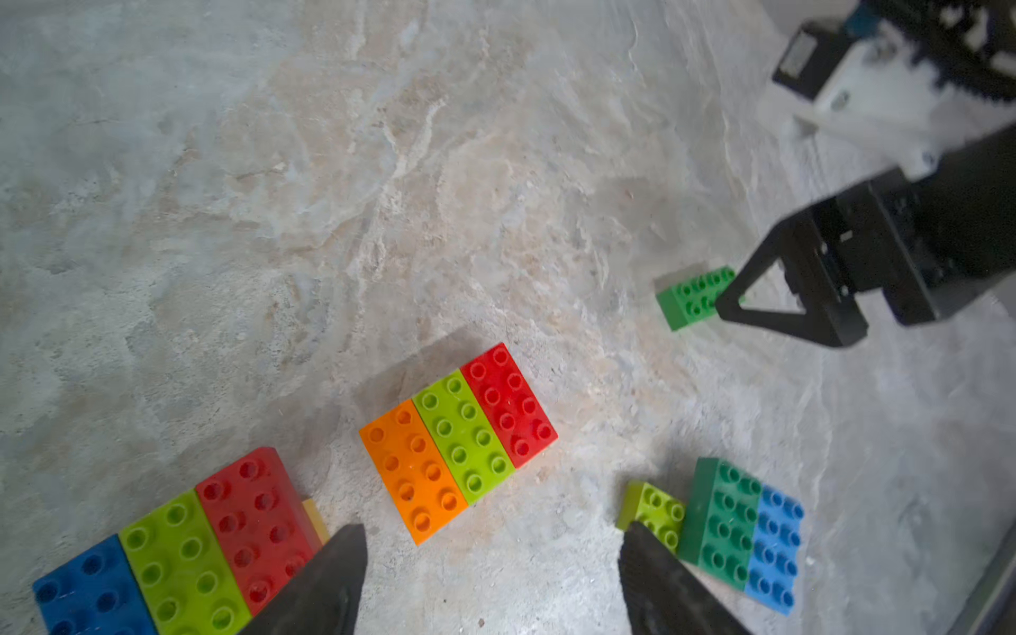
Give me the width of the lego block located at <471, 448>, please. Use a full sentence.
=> The breadth of the lego block located at <471, 448> is about 30 millimetres.
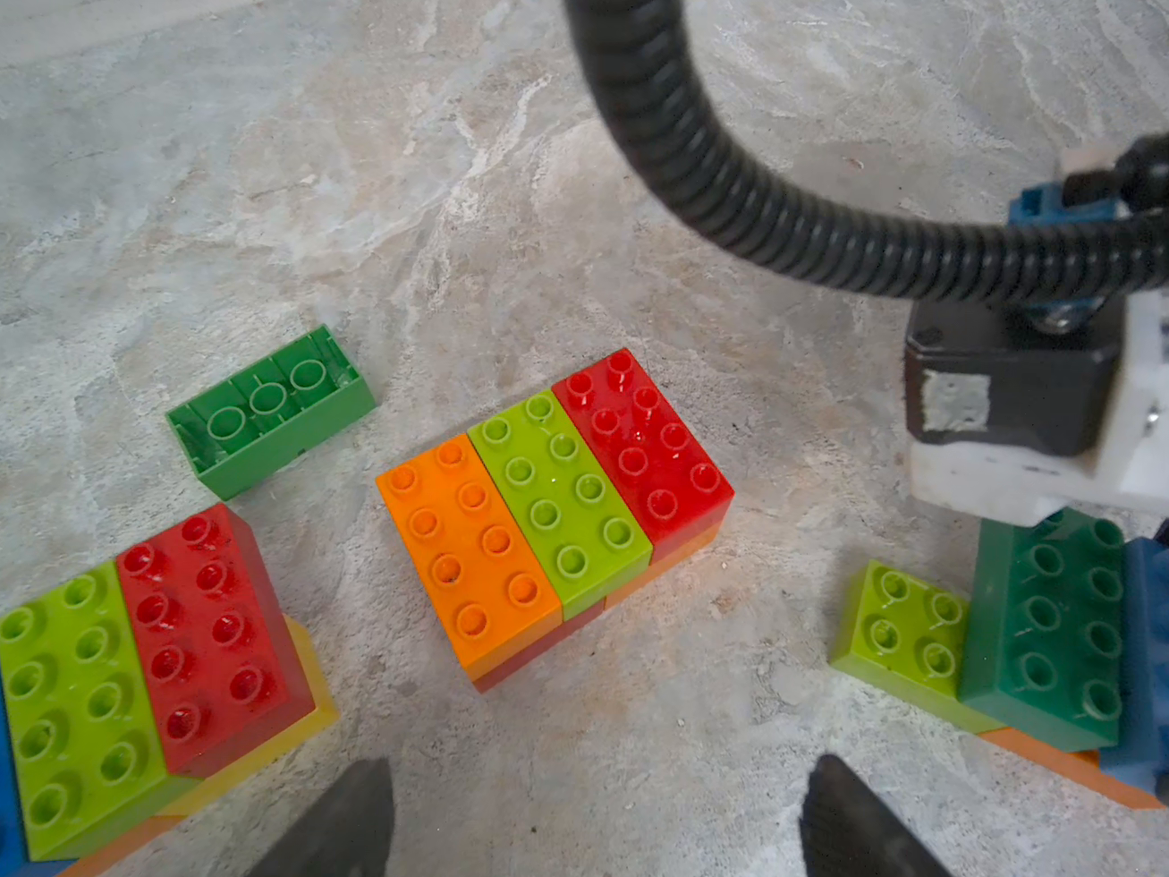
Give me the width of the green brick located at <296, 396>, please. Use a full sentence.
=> The breadth of the green brick located at <296, 396> is about 37 millimetres.
